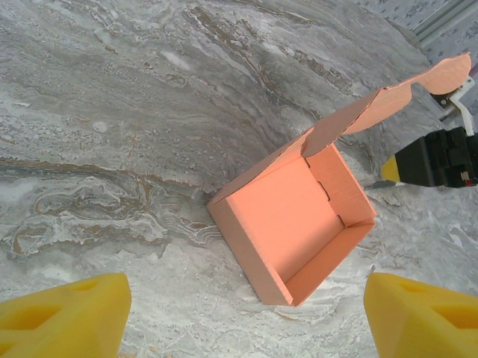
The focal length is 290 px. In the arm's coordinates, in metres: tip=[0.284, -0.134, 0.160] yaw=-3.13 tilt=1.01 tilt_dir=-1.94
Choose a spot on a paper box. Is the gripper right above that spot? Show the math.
Paper box: pixel (291, 216)
Spot straight below the gripper: (142, 307)
Offset right in the picture ~ 0.139 m
Offset up in the picture ~ 0.092 m
Picture right, in the arm's axes = (cos(yaw), sin(yaw)) = (cos(-3.13), sin(-3.13)) = (-1.000, -0.012)
Picture up, in the arm's axes = (-sin(yaw), cos(yaw)) = (0.012, -1.000)
Move = offset right * picture right + offset up * picture up = 0.139 * (-1.000, -0.012) + 0.092 * (0.012, -1.000) = (-0.138, -0.094) m
New position = tip + move = (0.284, -0.134) + (-0.138, -0.094) = (0.146, -0.228) m
Length of the move = sqrt((-0.138)**2 + (-0.094)**2) = 0.167 m
Lined up (within 0.02 m)? 0.167 >= 0.02, so no
